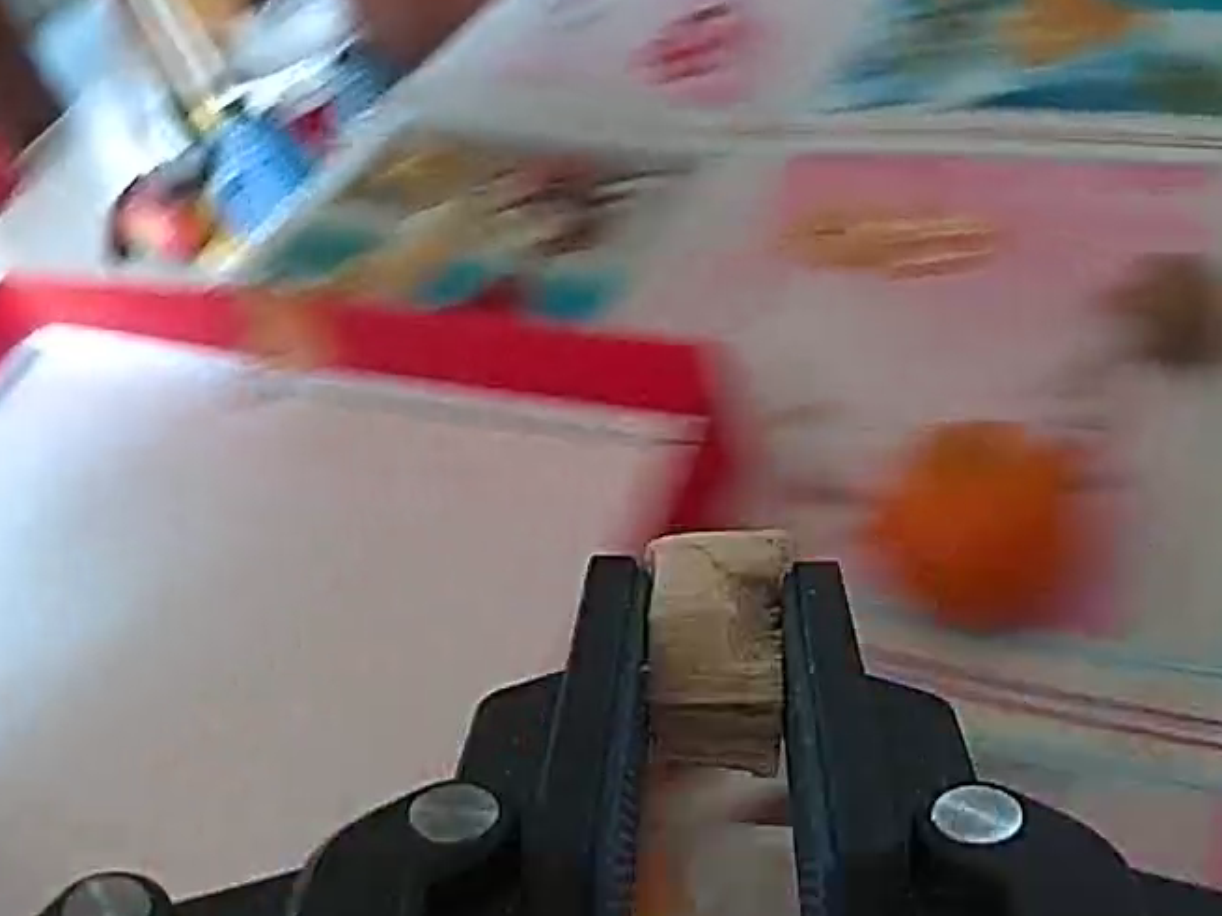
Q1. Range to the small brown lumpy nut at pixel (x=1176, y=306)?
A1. 223 mm

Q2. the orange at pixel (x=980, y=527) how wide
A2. 34 mm

